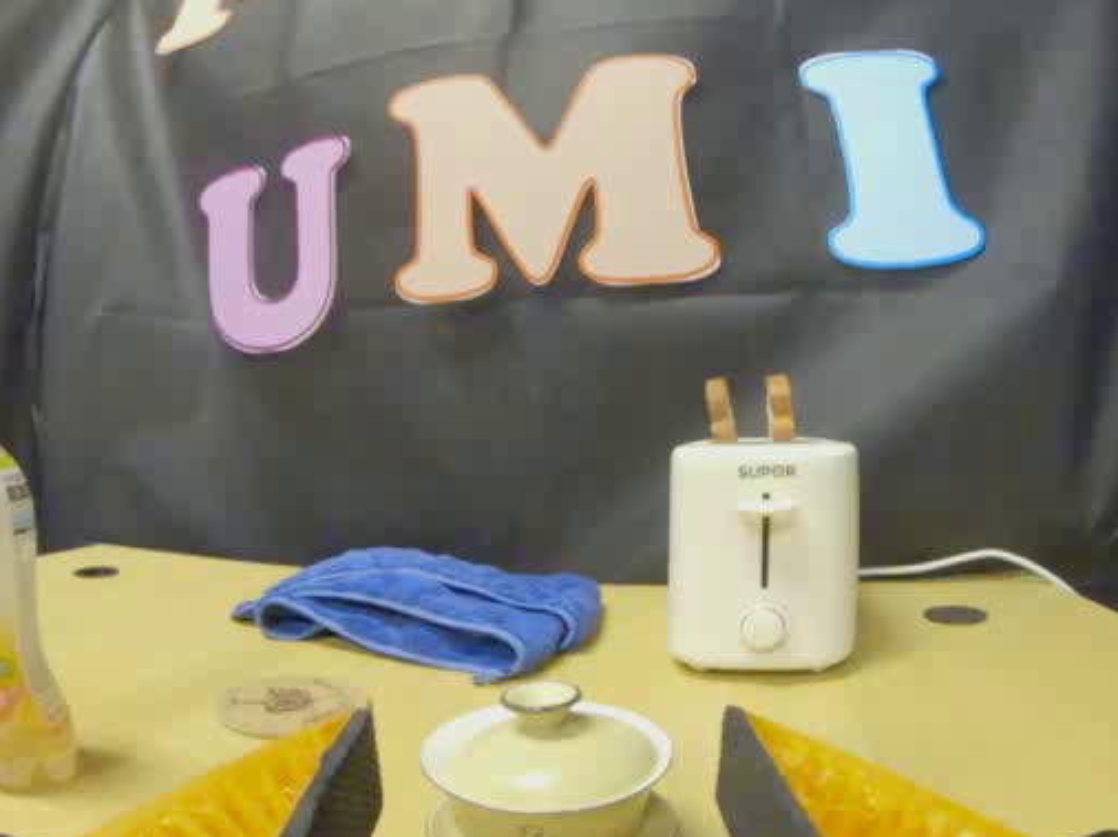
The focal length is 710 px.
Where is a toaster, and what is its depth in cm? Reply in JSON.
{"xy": [761, 555], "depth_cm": 46.5}
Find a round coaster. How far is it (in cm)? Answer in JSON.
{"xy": [286, 705], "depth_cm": 39.9}
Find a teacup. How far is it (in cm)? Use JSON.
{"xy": [546, 787], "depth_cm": 21.6}
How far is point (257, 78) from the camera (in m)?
0.96
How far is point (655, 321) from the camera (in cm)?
80.7
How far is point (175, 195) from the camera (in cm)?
97.8
